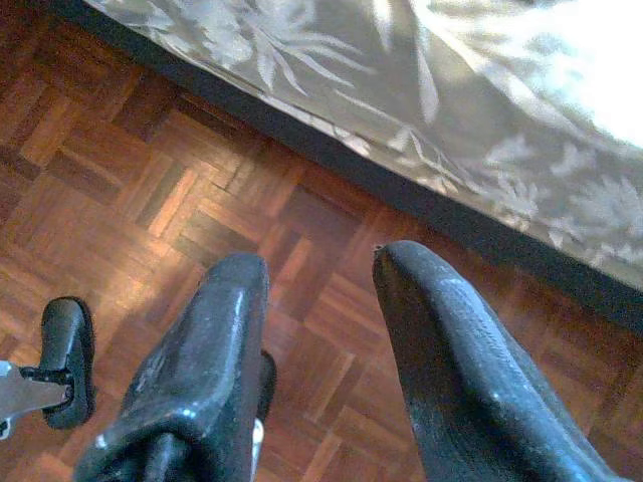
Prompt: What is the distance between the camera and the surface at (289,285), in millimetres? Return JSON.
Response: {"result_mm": 687}

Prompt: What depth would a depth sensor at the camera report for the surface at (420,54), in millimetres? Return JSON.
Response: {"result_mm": 324}

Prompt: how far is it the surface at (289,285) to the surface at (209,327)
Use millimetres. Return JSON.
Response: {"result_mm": 627}

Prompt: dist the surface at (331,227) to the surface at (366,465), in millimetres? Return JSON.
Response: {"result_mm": 406}

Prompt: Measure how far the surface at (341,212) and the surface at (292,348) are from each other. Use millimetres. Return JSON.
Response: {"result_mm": 245}

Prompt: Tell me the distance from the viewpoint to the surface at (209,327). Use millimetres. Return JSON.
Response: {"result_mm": 64}

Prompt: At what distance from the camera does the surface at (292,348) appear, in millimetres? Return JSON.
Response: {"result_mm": 683}

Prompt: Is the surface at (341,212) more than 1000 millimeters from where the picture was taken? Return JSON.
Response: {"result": false}

